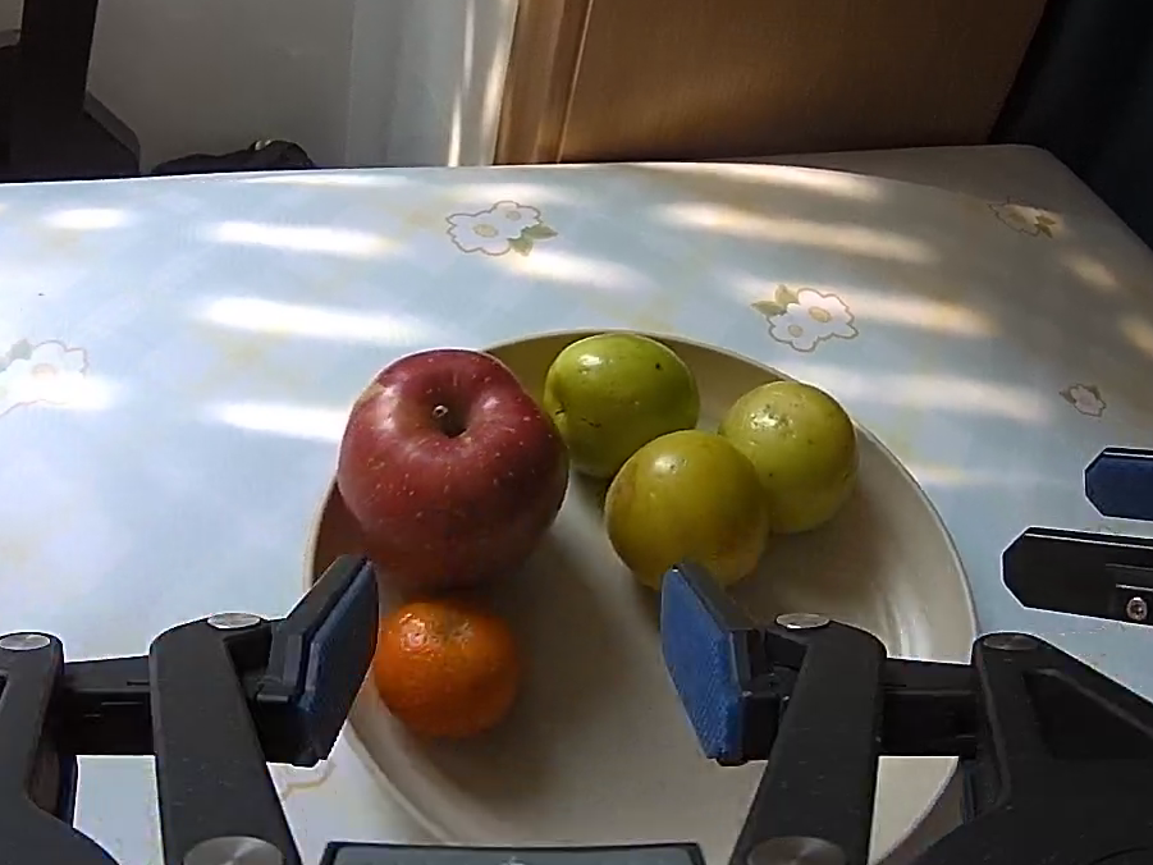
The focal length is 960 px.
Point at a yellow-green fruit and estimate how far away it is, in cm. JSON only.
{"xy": [685, 494], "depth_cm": 25.6}
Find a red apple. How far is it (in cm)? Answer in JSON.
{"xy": [451, 477], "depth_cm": 23.3}
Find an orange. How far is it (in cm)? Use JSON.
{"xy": [443, 668], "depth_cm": 22.2}
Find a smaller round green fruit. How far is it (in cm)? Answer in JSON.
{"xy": [621, 390], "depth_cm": 28.5}
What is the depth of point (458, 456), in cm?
23.6
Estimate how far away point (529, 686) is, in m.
0.252
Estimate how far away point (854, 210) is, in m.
0.463
